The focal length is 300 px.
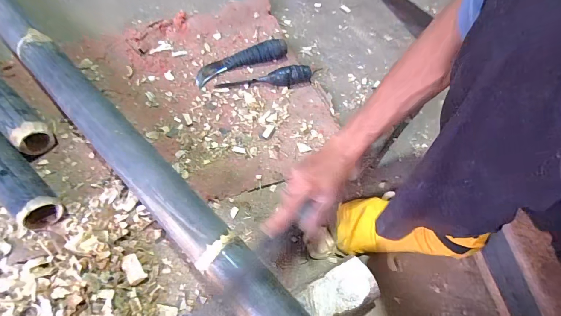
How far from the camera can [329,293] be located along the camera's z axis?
0.416 m

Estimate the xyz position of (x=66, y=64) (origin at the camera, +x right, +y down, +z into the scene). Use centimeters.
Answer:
(-39.0, -17.1, 55.4)

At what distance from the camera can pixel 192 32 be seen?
2.237 ft

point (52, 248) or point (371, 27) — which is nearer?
point (52, 248)

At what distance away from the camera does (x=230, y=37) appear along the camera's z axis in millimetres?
689

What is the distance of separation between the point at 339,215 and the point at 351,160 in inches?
5.26

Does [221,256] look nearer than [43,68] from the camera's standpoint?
Yes

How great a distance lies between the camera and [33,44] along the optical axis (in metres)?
0.556

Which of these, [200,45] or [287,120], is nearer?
[287,120]

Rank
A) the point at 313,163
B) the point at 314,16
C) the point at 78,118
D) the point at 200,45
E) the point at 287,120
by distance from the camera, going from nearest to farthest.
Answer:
the point at 313,163
the point at 78,118
the point at 287,120
the point at 200,45
the point at 314,16

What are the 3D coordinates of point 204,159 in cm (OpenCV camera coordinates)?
(-13.7, 0.3, 54.8)

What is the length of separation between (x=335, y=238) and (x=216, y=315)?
21.6 centimetres

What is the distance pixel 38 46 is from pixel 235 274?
552mm

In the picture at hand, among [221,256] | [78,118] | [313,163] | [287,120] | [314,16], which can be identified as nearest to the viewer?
[221,256]

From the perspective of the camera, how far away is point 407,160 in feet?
1.886

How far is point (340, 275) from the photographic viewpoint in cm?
43.0

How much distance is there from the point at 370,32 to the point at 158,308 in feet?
2.324

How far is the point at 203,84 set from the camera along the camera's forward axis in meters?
0.624

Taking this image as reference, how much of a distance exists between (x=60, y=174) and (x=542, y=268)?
73.5cm

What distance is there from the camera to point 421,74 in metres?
0.362

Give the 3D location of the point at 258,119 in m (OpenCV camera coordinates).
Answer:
(-0.042, -0.075, 0.593)

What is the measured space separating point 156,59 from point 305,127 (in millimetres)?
353

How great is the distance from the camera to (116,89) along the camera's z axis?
61.3 cm
